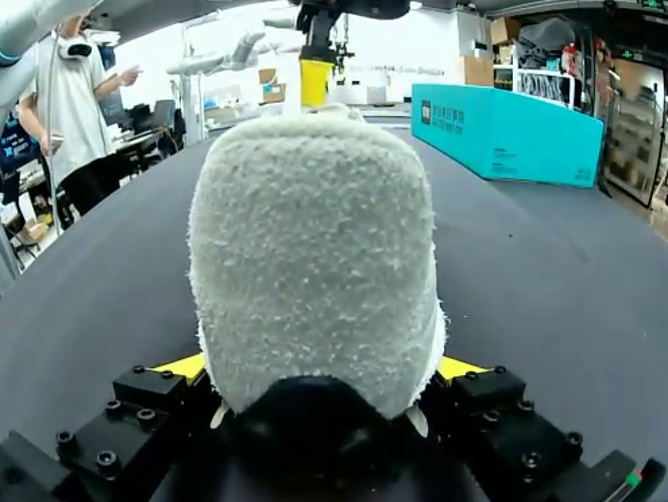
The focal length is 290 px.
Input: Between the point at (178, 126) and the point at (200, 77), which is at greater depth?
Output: the point at (178, 126)
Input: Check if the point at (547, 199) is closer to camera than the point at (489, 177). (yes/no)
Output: yes
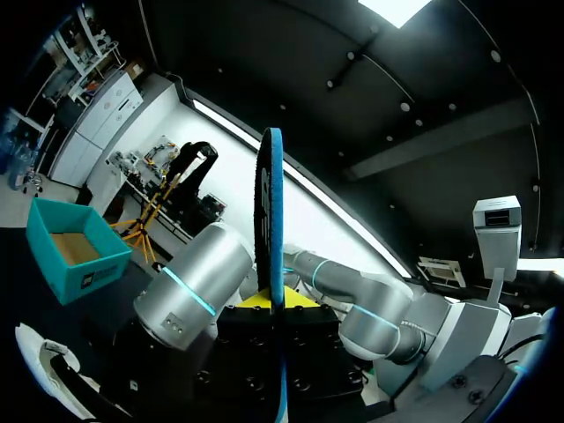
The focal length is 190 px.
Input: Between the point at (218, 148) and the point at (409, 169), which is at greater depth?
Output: the point at (218, 148)
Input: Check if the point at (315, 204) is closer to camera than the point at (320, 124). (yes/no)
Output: no
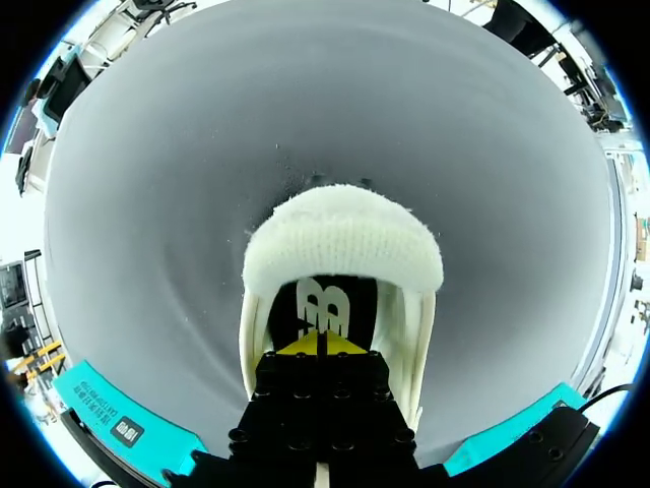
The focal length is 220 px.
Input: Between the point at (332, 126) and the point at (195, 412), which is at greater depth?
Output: the point at (195, 412)
